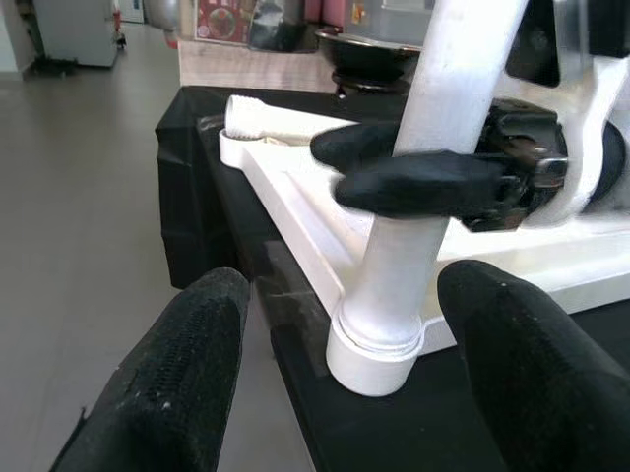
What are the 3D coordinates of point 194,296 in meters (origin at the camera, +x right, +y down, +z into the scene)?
(-0.026, 0.013, 0.084)

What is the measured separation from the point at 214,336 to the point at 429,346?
0.712ft

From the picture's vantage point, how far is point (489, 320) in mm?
79

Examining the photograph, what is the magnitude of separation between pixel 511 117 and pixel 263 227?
265mm

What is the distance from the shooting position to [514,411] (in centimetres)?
6.9

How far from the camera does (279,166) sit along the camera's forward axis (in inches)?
17.41

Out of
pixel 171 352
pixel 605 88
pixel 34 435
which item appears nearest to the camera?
pixel 171 352

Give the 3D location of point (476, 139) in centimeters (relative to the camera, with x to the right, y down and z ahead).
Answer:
(6.1, -3.8, 15.5)

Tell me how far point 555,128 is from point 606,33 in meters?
0.034

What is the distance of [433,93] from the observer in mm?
150

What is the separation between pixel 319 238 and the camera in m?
0.325

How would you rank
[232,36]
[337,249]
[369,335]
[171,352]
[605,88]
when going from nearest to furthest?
1. [171,352]
2. [605,88]
3. [369,335]
4. [337,249]
5. [232,36]

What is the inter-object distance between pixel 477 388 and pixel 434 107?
0.106 m

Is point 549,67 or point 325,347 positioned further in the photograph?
point 325,347

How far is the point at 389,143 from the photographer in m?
0.187

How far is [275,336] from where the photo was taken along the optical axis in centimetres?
27.2

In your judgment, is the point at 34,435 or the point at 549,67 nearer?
the point at 549,67

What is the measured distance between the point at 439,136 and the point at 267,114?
37.4 centimetres

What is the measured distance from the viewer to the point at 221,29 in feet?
4.067

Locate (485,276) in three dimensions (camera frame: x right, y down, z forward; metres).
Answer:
(0.037, 0.009, 0.090)

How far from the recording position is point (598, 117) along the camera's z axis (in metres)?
0.148

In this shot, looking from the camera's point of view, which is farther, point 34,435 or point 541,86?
point 34,435

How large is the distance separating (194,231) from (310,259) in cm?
67.7
